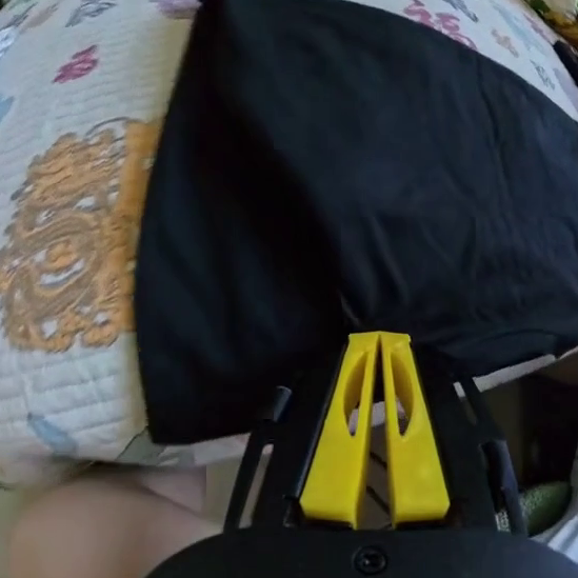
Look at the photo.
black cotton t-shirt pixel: (x=363, y=181)
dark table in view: No
